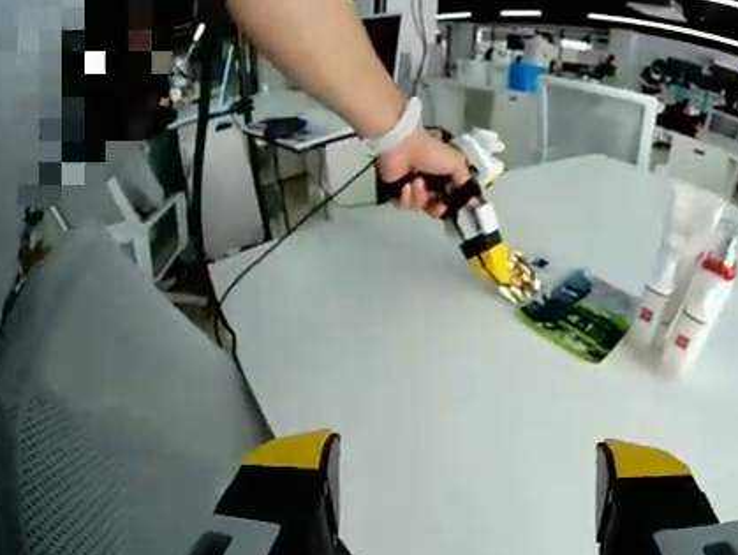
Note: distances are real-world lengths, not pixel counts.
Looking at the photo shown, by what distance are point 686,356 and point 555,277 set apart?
21.4 centimetres

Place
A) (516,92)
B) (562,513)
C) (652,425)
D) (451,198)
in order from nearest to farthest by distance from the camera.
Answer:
(562,513), (652,425), (451,198), (516,92)

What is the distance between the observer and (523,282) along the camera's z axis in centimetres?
41.1

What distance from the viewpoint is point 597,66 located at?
3983 millimetres

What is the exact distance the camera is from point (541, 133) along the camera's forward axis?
47.04 inches

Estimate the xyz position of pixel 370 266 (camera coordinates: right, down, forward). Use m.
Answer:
(0.002, -0.014, 0.508)

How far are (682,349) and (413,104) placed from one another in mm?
370

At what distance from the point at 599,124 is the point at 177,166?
1853mm

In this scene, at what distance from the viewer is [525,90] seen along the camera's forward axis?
2509 millimetres

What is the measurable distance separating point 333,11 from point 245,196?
168.5cm

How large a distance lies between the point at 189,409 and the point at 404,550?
0.618ft

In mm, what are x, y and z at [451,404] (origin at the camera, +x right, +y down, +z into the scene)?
(68, 111, 305)

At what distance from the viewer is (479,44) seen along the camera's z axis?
4.432m

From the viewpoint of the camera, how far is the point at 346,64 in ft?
0.960

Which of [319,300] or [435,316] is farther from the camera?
[319,300]

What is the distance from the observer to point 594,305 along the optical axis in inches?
14.91

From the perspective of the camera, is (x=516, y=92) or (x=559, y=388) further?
(x=516, y=92)

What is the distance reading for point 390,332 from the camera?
395 mm

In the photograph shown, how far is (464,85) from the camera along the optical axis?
10.021 ft

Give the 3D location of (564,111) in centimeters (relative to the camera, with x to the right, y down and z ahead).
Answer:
(65.2, -58.8, 107.4)

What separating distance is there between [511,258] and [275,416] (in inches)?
12.03

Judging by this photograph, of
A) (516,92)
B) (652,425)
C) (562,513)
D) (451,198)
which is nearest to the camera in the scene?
(562,513)

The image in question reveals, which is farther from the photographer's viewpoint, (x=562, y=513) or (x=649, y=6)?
(x=649, y=6)
